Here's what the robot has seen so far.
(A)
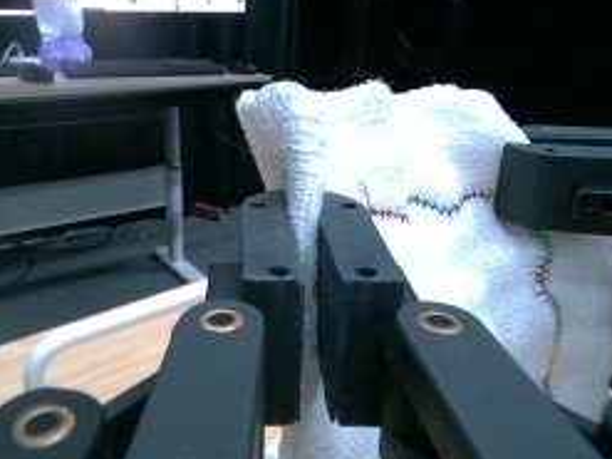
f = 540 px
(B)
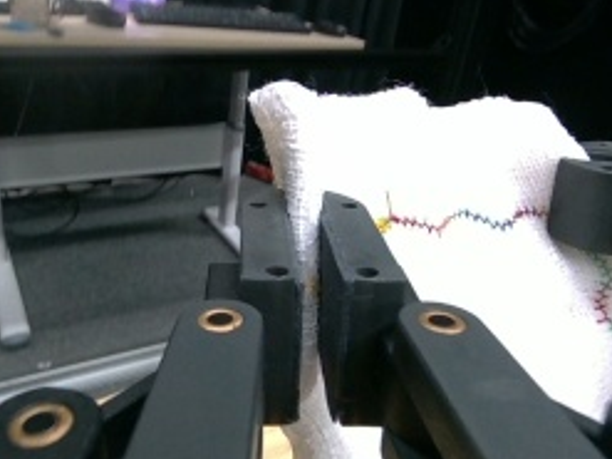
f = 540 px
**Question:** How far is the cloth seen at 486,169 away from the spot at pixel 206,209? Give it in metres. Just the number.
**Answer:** 1.836

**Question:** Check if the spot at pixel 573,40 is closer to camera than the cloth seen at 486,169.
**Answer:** No

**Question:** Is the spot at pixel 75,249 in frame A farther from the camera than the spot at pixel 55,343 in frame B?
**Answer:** Yes

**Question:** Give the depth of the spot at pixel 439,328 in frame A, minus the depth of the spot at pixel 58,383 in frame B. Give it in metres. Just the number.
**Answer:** -1.093

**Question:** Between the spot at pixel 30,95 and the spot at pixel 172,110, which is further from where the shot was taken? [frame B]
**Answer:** spot at pixel 172,110

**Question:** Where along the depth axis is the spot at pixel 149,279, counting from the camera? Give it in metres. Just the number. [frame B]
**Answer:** 1.561

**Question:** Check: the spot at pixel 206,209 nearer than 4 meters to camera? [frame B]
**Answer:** Yes

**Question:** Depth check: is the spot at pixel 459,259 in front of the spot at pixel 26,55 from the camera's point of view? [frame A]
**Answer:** Yes

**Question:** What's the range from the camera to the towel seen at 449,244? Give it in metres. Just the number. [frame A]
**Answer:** 0.160

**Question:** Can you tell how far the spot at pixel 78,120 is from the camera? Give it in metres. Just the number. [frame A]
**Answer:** 1.956

